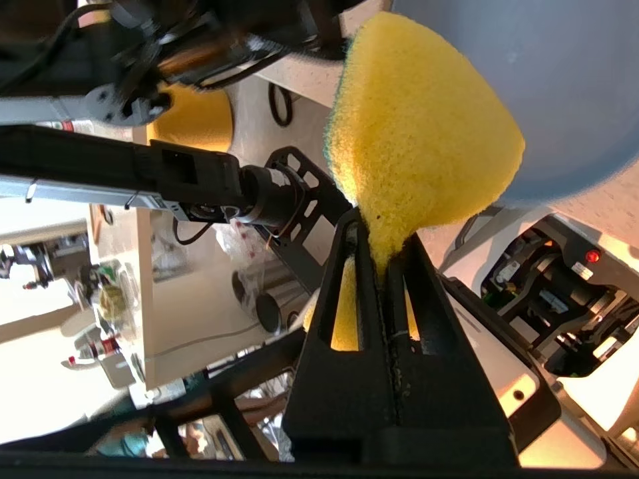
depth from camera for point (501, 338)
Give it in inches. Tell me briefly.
Point (501, 338) lies at roughly 19.8 inches from the camera.
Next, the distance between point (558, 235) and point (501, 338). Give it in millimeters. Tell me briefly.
Straight-line distance, point (558, 235) to point (501, 338): 634 millimeters.
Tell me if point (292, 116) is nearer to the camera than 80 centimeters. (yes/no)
no
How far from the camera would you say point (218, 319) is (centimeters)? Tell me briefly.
The range from the camera to point (218, 319) is 179.3 centimeters.
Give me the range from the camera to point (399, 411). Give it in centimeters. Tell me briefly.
From the viewpoint of this photo, point (399, 411) is 7.6 centimeters away.
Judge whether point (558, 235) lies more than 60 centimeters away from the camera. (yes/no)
yes
